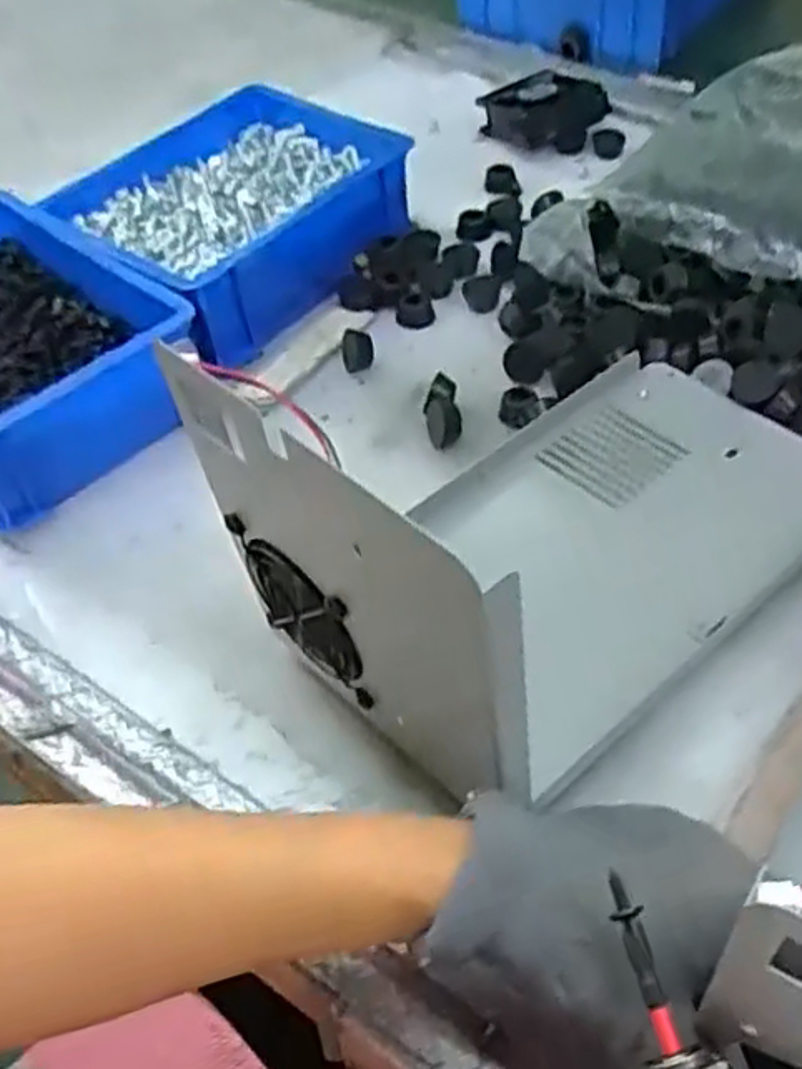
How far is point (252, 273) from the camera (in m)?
0.602
